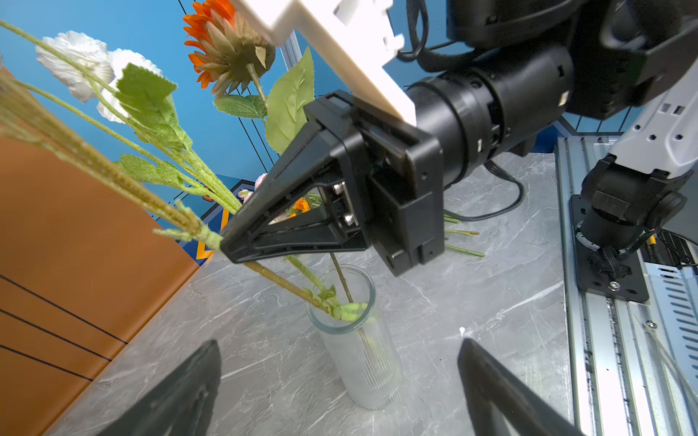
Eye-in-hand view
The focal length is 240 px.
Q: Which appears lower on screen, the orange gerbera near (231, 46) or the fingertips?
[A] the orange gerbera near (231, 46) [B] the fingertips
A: [B]
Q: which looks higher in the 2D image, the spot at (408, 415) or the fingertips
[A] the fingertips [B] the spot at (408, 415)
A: [A]
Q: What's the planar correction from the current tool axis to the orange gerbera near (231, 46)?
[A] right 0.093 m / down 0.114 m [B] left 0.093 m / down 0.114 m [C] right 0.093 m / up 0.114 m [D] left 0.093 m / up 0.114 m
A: [D]
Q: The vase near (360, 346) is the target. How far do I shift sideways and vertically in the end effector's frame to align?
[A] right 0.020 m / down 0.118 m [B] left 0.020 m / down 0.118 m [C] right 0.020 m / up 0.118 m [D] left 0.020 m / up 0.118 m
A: [A]
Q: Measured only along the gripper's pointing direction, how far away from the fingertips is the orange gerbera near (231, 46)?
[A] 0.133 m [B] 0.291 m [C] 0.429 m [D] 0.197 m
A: [D]
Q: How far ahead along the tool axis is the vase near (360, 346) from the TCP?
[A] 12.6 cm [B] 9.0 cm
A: [B]
